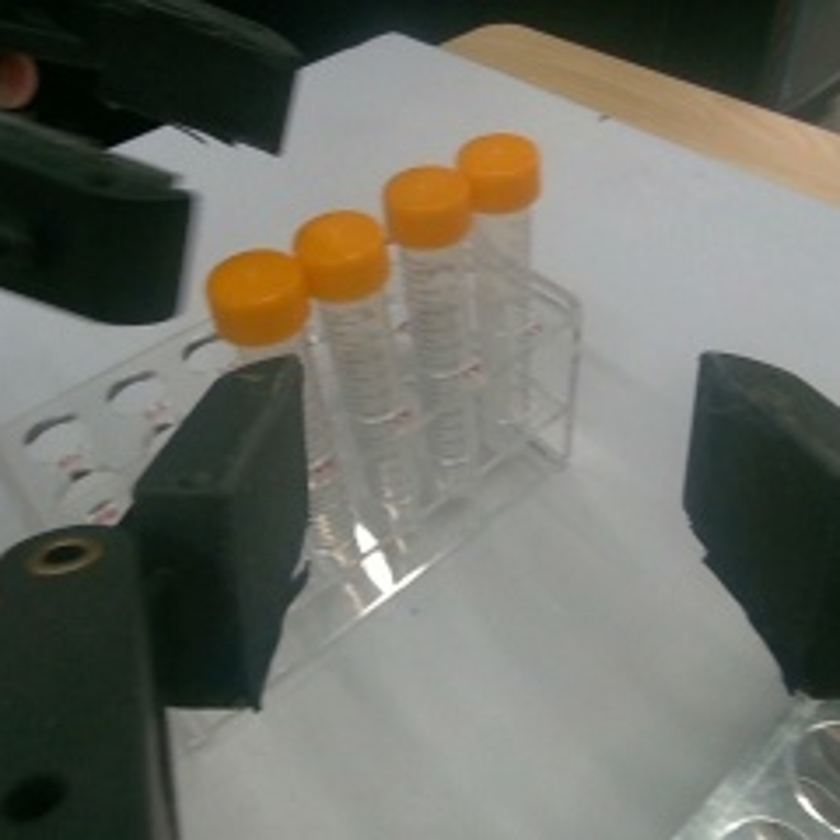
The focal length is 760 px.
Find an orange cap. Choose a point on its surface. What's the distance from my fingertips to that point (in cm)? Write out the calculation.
Where the fingertips would meet: at (504, 464), depth ≈ 11.2 cm
Orange cap: at (498, 162), depth ≈ 18.5 cm
Ahead = object depth - fingertip depth = 18.5 - 11.2 = 7.3 cm
Right of the fingertips ≈ 0.4 cm
Down from the fingertips ≈ -6.9 cm
Total distance = √(ahead² + right² + down²) = √(7.3² + 0.4² + (-6.9)²) = 10.1 cm
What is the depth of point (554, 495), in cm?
26.5
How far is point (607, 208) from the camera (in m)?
0.380
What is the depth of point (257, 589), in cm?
7.7
